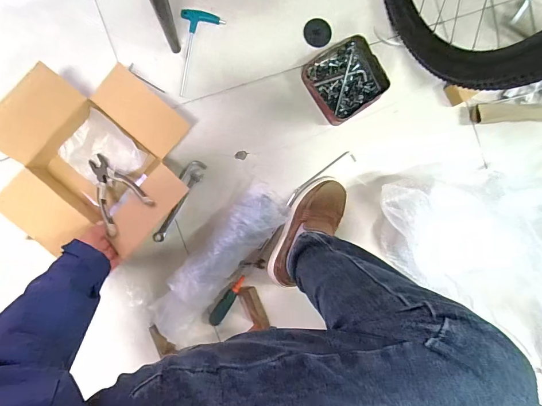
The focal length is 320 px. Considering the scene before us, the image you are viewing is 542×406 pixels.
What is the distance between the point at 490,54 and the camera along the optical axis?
54.2cm

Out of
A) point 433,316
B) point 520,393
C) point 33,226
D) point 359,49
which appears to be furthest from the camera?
point 359,49

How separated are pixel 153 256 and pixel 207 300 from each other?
160 millimetres

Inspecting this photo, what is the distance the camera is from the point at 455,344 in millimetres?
273

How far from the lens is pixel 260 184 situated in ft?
2.395

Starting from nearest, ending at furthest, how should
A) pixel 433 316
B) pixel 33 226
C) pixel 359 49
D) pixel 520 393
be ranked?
pixel 520 393, pixel 433 316, pixel 33 226, pixel 359 49

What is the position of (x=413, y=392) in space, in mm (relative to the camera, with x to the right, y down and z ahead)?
(116, 155, 263)

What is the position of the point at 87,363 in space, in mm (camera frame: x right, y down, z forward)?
(-385, 338, 675)

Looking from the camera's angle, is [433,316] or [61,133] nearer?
[433,316]

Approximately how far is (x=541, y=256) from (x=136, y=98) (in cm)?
78.0

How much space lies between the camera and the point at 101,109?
25.89 inches

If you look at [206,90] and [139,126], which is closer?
[139,126]

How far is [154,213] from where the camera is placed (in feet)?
2.149

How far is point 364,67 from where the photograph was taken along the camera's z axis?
74.9cm

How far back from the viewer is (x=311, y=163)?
76.7 cm

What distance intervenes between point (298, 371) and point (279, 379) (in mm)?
20

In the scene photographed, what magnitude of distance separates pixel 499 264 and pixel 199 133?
645 millimetres

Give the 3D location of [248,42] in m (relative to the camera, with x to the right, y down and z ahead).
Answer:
(-0.052, -0.376, 0.754)

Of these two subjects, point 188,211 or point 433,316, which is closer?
point 433,316

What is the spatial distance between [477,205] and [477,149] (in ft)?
0.856

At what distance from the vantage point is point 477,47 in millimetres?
566

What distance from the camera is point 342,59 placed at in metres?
0.752

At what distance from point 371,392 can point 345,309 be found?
10.5 cm
